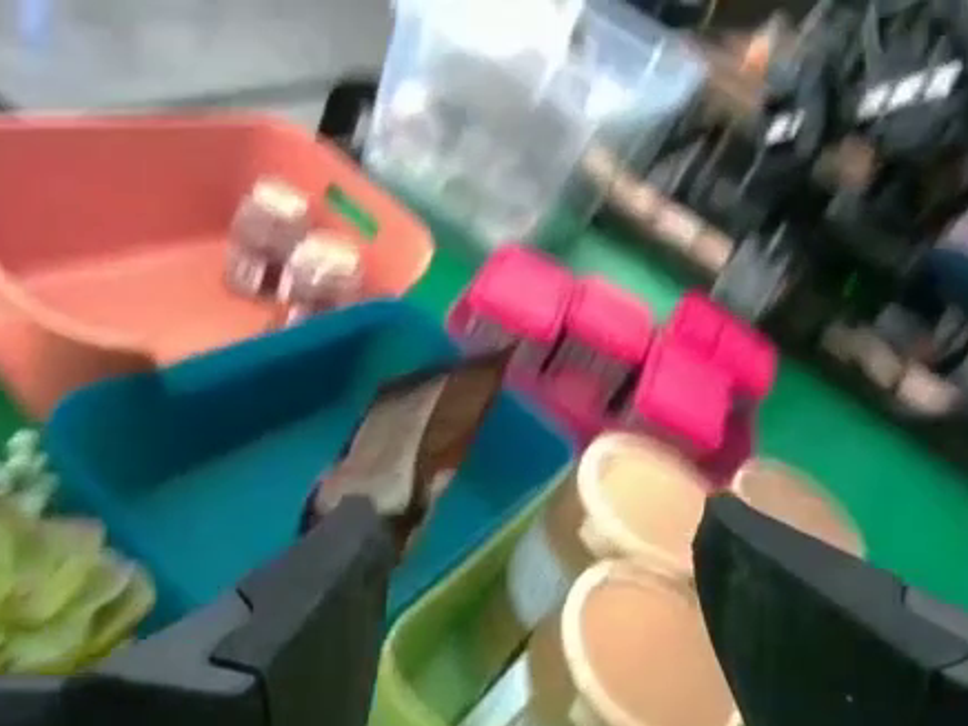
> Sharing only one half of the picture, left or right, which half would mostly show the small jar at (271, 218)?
left
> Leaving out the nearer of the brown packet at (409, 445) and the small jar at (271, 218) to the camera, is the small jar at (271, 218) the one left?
yes
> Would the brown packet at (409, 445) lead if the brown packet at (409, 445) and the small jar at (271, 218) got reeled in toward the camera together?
yes
